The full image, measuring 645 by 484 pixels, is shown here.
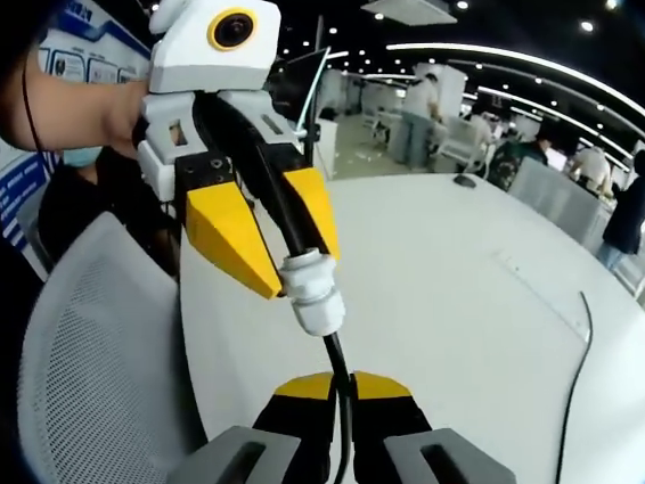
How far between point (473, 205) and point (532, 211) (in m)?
0.401

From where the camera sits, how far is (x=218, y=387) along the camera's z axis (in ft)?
0.667

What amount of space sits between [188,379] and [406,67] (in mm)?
6262

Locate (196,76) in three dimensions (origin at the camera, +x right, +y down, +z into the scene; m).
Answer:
(-0.070, -0.092, 0.096)

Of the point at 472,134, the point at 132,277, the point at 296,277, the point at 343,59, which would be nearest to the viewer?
the point at 296,277

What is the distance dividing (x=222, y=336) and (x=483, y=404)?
32.2cm

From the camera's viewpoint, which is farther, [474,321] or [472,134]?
[472,134]

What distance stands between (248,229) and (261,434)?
0.219 feet

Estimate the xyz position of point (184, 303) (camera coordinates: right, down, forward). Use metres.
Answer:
(-0.197, 0.083, 0.293)

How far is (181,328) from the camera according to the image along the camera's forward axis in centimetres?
27.4

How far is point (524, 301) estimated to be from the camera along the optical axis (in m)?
0.315

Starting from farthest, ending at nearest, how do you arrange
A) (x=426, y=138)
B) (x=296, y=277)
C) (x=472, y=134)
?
(x=426, y=138) → (x=472, y=134) → (x=296, y=277)

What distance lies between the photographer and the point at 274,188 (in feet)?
0.342

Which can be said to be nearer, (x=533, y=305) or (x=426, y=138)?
(x=533, y=305)

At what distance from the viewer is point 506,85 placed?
3.276 metres

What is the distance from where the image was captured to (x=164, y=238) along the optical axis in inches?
28.12

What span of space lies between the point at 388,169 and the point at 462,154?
45.40 inches

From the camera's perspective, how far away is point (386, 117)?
400.1 cm

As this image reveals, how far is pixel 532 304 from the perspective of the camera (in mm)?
307

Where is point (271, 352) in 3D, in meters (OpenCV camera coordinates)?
(-0.058, 0.124, 0.248)

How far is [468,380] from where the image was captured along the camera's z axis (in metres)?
0.211

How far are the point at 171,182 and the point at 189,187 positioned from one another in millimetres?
19

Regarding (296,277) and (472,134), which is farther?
(472,134)
